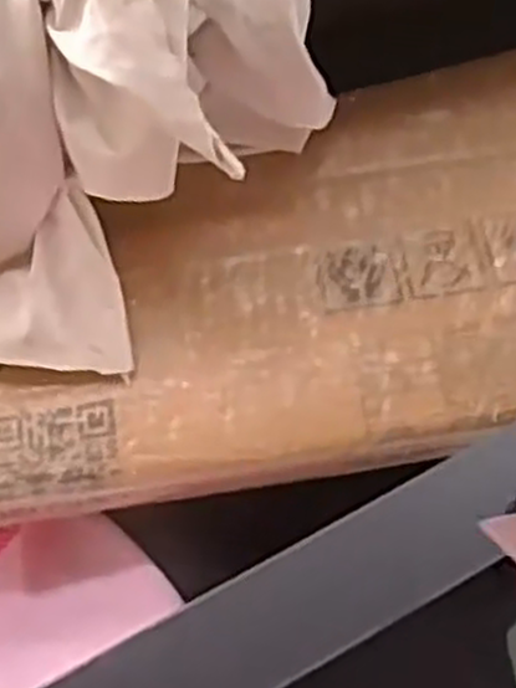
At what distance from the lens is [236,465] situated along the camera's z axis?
40.2 cm

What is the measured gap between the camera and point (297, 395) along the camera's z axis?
0.402 meters

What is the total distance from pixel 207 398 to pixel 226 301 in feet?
0.140

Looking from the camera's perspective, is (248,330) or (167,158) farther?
(248,330)

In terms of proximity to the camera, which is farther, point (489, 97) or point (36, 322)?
point (489, 97)

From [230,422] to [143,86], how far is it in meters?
0.151

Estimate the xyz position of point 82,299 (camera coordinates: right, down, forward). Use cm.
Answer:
(-7.0, -1.7, 38.5)

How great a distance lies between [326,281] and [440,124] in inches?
3.61

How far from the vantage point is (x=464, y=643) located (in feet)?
1.424

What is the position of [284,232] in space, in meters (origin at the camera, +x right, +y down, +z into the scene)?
(0.011, -0.048, 0.421)

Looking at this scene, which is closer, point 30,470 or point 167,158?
point 167,158

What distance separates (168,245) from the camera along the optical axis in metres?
0.420

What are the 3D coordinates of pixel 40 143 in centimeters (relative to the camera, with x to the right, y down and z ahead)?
(-7.9, -7.2, 34.4)

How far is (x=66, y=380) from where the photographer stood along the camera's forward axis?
40.5 cm

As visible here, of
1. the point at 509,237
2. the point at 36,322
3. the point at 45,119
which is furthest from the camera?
the point at 509,237

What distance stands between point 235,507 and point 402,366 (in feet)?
0.407

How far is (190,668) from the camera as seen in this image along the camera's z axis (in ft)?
1.071

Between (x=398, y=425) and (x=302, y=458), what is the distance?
0.135ft

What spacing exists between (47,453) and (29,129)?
5.28 inches

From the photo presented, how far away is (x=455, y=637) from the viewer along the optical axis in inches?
17.01

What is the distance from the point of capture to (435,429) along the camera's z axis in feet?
1.327

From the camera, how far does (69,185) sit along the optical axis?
14.54 inches

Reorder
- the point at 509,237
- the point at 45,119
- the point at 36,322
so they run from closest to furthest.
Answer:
the point at 45,119
the point at 36,322
the point at 509,237
